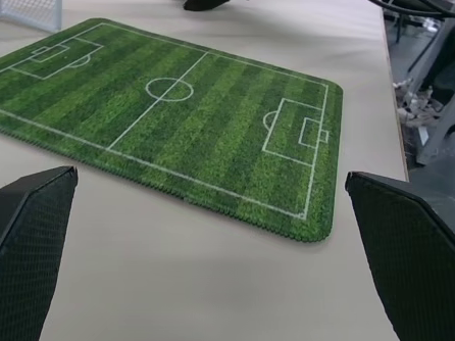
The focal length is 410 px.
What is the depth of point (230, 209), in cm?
19.0
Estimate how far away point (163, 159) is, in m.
0.212
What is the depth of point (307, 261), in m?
0.175
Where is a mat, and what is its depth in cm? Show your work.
Position in the image: (164, 110)
Edges: (11, 53), (337, 169)
Apparent size = √((337 − 11)² + (169 − 53)²) = 346 px
Physical size ≈ 23.0 cm
Depth = focal length × physical size / apparent size = 410 × 23.0 / 346 = 27.3 cm
